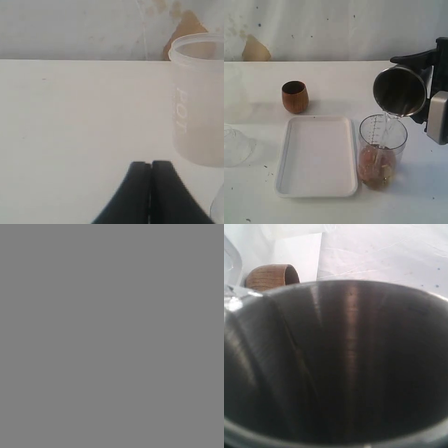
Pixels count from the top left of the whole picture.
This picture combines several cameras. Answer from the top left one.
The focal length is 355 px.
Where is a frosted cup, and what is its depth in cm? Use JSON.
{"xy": [212, 108], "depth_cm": 39.3}
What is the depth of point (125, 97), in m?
0.598
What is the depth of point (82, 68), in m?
0.712
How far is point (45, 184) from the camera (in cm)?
41.0
